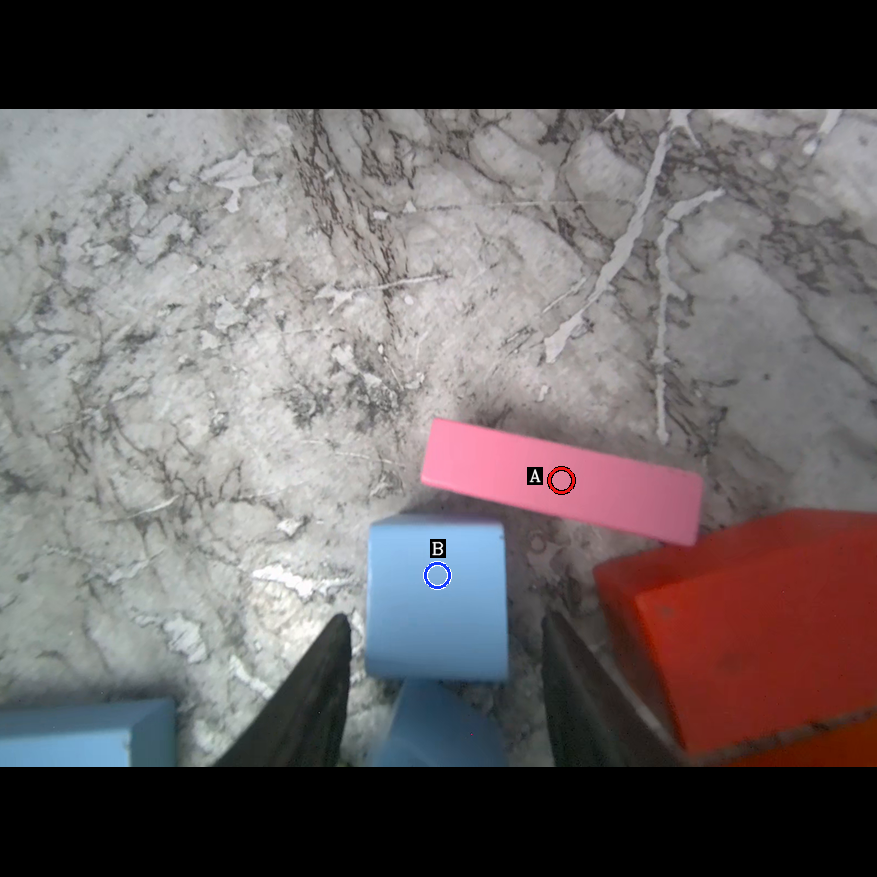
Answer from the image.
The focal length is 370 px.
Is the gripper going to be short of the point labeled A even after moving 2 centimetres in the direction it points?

nope

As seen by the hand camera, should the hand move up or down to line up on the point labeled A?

up

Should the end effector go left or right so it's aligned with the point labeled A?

right

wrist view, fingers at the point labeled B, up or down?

up

